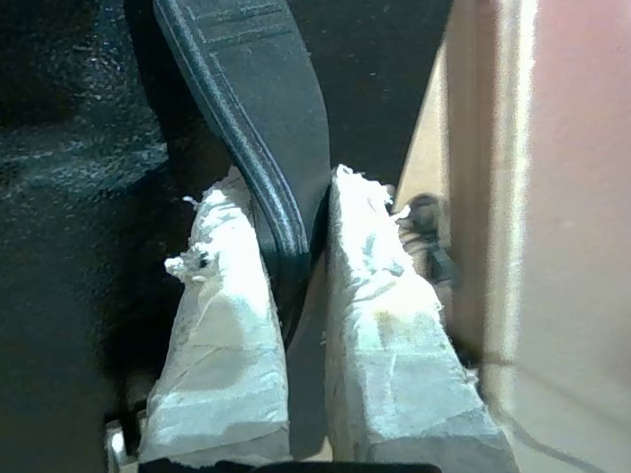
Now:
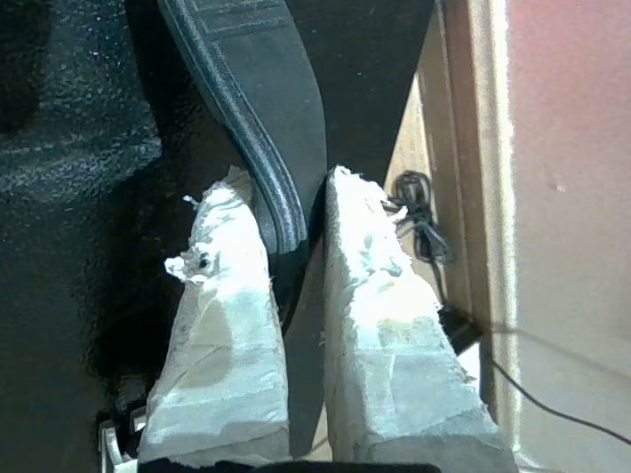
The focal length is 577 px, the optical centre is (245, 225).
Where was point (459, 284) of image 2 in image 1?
[462, 311]
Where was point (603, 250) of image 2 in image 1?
[600, 286]
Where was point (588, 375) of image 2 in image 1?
[576, 411]
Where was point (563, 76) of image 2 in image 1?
[579, 116]
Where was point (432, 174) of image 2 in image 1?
[448, 200]
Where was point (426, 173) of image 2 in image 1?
[440, 197]
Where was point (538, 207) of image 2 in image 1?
[543, 239]
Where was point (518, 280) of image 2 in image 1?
[518, 310]
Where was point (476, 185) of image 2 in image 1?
[488, 213]
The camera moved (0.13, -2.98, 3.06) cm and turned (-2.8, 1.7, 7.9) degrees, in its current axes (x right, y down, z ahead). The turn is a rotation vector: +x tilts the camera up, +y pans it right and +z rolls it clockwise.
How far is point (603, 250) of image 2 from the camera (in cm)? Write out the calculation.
In image 1: (600, 286)
Lens distortion: small
With the camera's turn undone = (600, 286) rotated by (2.8, -1.7, -7.9) degrees = (579, 210)
Parallax in y = 210 - 250 = -40 px
Pixels from centre = 210 - 225 = -15 px
Depth = (focal length * move down - pixels from centre * move ahead) / parallax = (577 * (-2.98) - (-15) * 3.06) / (-40) = (-1719.46 - (-45.9)) / (-40) = -1673.56 / (-40) = 41.8 cm
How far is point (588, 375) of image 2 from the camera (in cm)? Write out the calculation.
In image 1: (576, 411)
Lens distortion: small
With the camera's turn undone = (576, 411) rotated by (2.8, -1.7, -7.9) degrees = (569, 333)
Parallax in y = 333 - 375 = -42 px
Pixels from centre = 333 - 225 = 108 px
Depth = (focal length * move down - pixels from centre * move ahead) / parallax = (577 * (-2.98) - 108 * 3.06) / (-42) = (-1719.46 - 330.48) / (-42) = -2049.94 / (-42) = 48.8 cm
